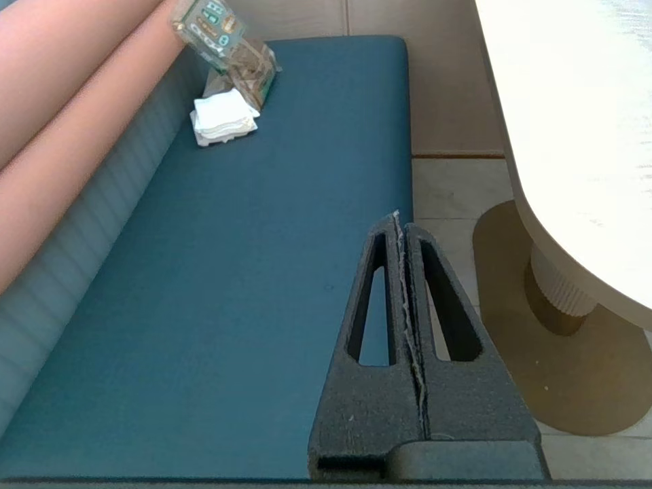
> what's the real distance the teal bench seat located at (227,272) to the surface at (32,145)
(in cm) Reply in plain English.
Straight-line distance, the teal bench seat located at (227,272) to the surface at (32,145): 33.5 centimeters.
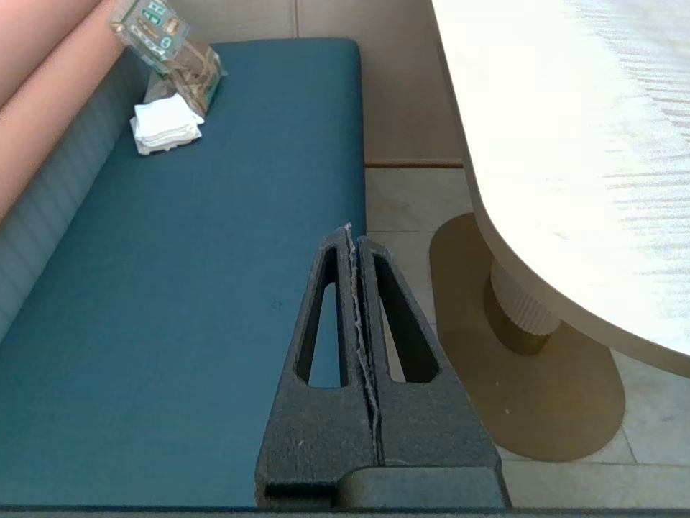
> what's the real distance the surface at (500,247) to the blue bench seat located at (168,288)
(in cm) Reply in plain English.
Straight-line distance, the surface at (500,247) to the blue bench seat located at (168,288): 55.9 centimeters.
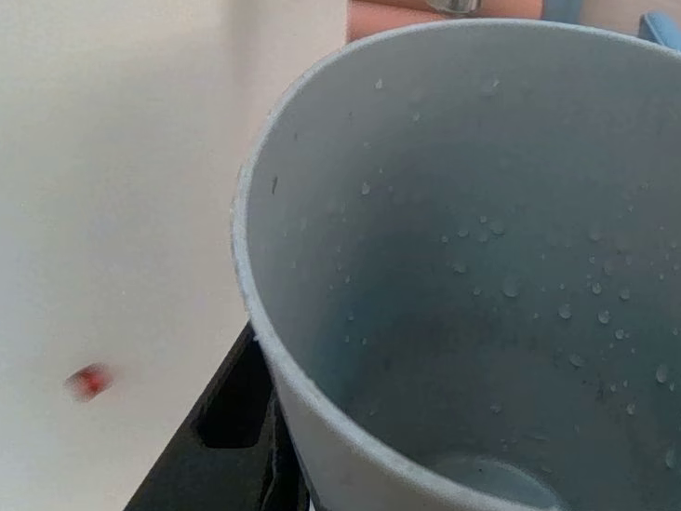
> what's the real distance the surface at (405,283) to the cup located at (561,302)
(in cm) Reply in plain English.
Straight-line distance, the surface at (405,283) to the cup located at (561,302): 3.5 centimeters.
